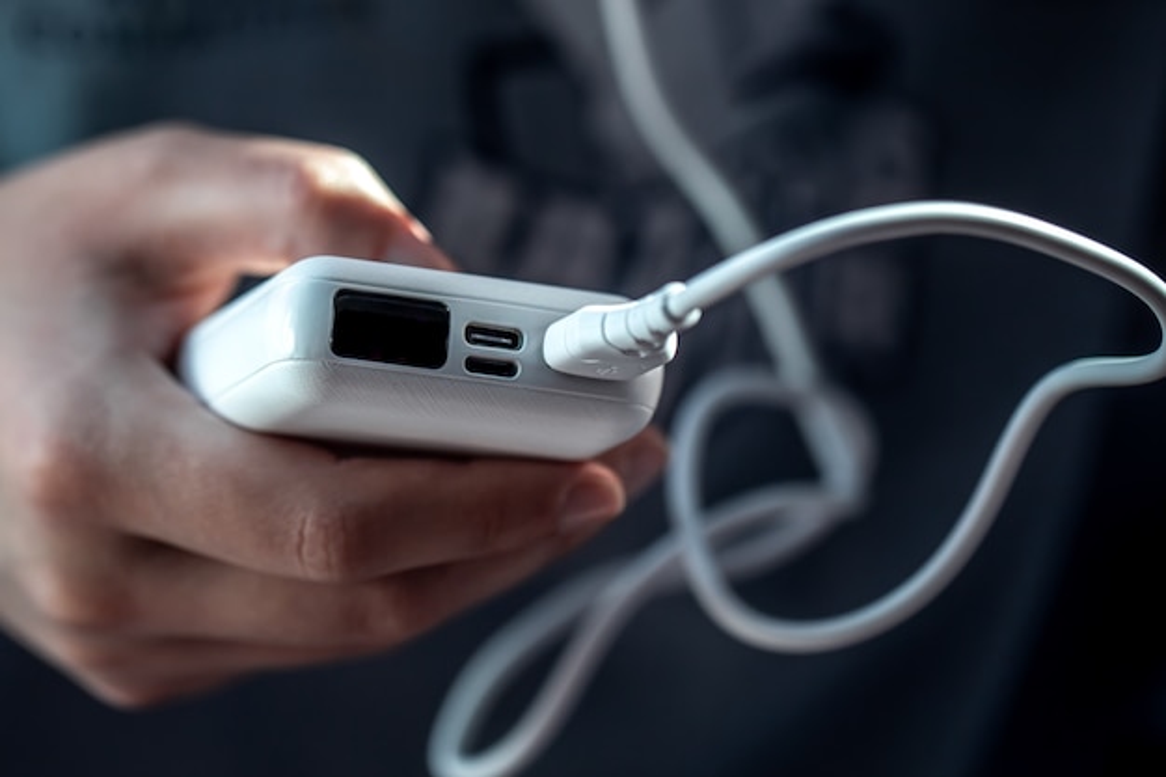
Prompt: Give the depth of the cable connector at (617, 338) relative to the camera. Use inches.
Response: ~12.8 inches

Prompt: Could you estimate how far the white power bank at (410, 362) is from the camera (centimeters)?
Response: ~33.3 centimeters

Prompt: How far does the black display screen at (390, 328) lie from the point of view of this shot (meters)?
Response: ~0.331 meters

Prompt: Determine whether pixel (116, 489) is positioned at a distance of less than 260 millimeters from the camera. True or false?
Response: False

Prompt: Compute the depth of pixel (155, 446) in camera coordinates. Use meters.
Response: ~0.388 meters

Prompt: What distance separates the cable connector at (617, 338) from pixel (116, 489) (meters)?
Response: ~0.127 meters

